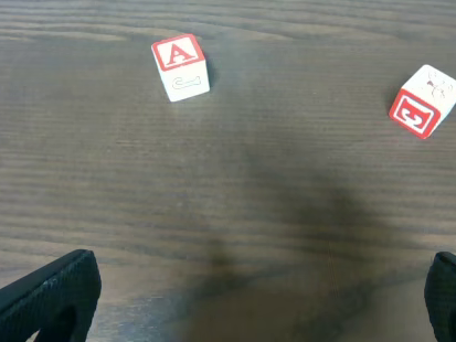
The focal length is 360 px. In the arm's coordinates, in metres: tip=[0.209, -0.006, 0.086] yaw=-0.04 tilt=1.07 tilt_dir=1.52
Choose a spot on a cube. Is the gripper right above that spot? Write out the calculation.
Cube: pixel (430, 93)
Where the gripper would land: (254, 326)
Offset right in the image ≈ 0.106 m
Offset up in the image ≈ 0.126 m
Image right, in the arm's axes = (cos(yaw), sin(yaw)) = (cos(-0.04), sin(-0.04)) = (0.999, -0.040)
Image up, in the arm's axes = (-sin(yaw), cos(yaw)) = (0.040, 0.999)
Move = offset right × image right + offset up × image up = 0.106 × (0.999, -0.040) + 0.126 × (0.040, 0.999) = (0.111, 0.122) m
Target = tip + move = (0.209, -0.006) + (0.111, 0.122) = (0.320, 0.116) m
Length of the move = √(0.111² + 0.122²) = 0.165 m
Lined up (within 0.02 m)? 0.165 ≥ 0.02, so no
